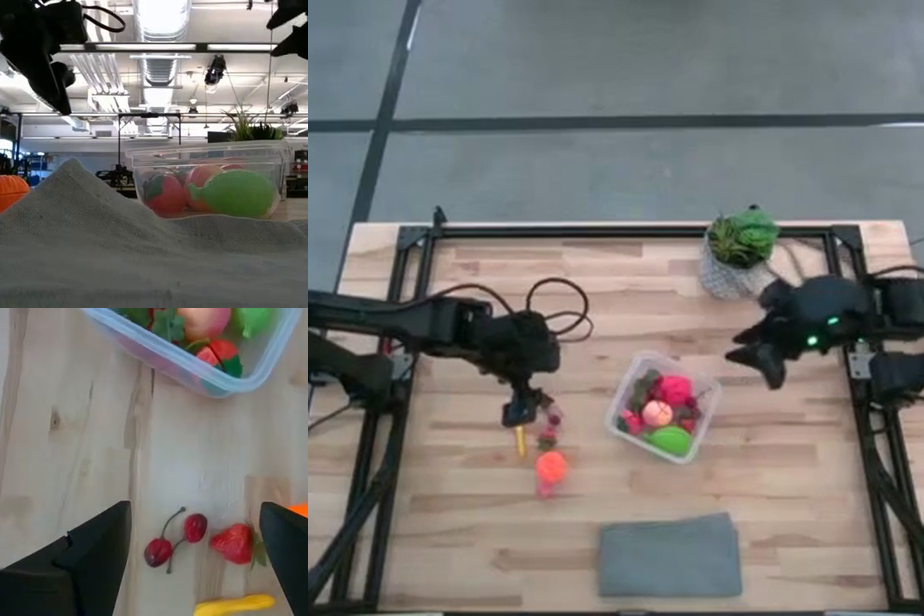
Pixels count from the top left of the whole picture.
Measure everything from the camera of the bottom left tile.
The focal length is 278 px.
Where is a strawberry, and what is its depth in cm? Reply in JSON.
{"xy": [234, 543], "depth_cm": 21.6}
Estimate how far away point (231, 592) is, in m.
0.23
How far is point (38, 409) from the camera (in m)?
0.24
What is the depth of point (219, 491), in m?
0.25
